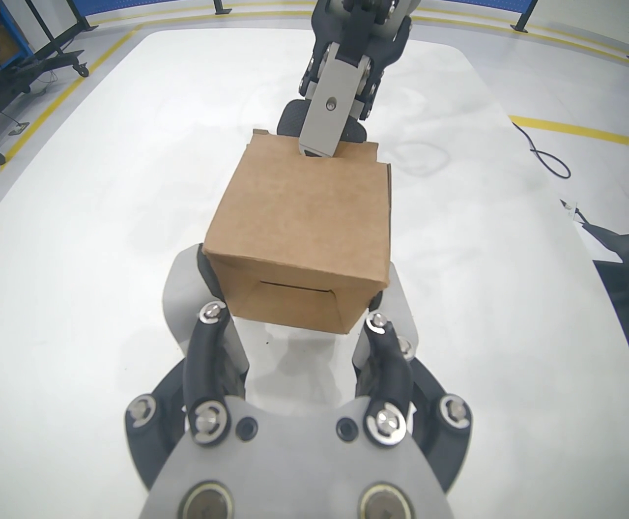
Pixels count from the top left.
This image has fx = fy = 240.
So how far is point (409,77) from point (149,478) (cm)? Reply in plain English. Answer: Best guess: 48.1cm.
Give the depth of point (409,77) relative to the camera. Measure in cm. Reply in plain English. Answer: Estimated at 33.6cm.
point (286,10) or point (323,259) nearer to camera
Reply in plain English. Answer: Point (323,259) sits closer.
I need to know which of point (200,97) and point (294,247) is farther from the camera. Reply in plain English. Answer: Looks like point (200,97).
Looking at this photo, what's the depth of point (203,334) (cm)? Reply in plain English. Answer: Around 7.7cm.
depth of point (149,478)
Measure in cm. Reply in plain English. Answer: Around 5.5cm.
